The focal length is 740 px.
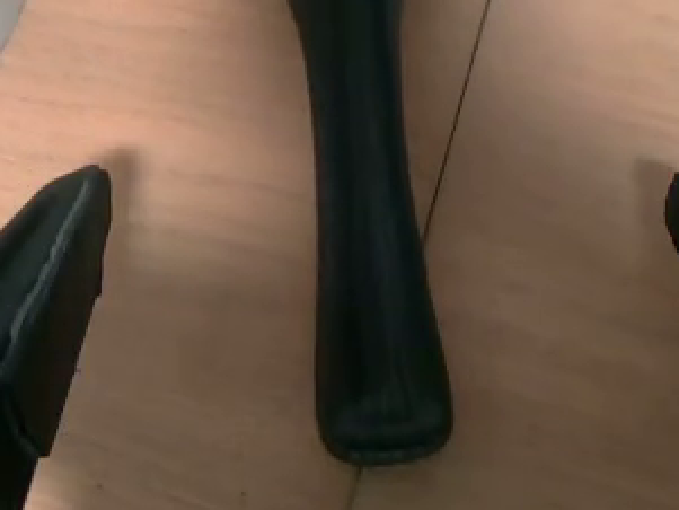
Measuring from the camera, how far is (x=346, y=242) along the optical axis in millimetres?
135

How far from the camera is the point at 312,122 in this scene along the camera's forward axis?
0.144 meters

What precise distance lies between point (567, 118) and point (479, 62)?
0.075ft

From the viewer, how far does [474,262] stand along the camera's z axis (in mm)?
145

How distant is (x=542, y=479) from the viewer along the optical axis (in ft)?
0.431

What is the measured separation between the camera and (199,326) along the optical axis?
140 mm

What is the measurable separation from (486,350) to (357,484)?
3.4 cm

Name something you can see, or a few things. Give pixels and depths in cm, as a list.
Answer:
- black handle (362,145): 14.0 cm

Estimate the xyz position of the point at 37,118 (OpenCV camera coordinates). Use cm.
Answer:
(-6.5, -2.9, 15.4)

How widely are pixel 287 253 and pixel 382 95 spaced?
3.6 cm

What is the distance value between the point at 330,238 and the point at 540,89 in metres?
0.061

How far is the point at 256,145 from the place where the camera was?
154mm

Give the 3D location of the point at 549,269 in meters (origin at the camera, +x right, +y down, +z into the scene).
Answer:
(0.042, 0.003, 0.146)

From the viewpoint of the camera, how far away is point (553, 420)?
135mm

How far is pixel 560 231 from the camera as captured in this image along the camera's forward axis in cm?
14.9
